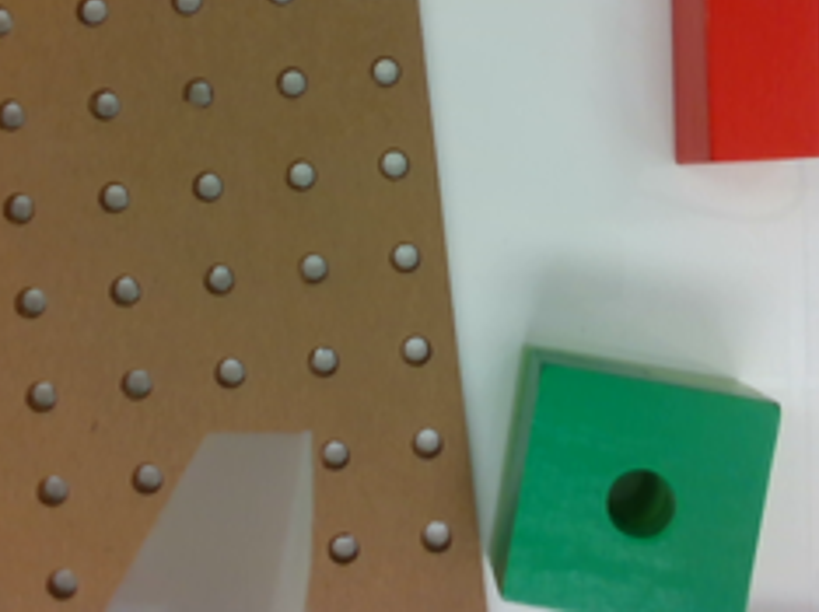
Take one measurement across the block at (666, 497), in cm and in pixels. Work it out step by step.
Physical span: about 6.0 cm
Opposite edges: (506, 472), (762, 513)
Apparent span = sqrt((762 - 506)^2 + (513 - 472)^2) = 259 px
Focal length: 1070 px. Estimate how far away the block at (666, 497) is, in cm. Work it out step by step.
Depth = focal length * physical span / apparent span = 1070 * 6.0 / 259 = 24.8 cm
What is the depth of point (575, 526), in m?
0.256
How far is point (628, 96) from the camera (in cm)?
28.4
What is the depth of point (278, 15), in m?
0.281
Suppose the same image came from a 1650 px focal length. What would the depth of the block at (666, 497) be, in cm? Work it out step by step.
Depth = focal length * physical span / apparent span = 1650 * 6.0 / 259 = 38.2 cm
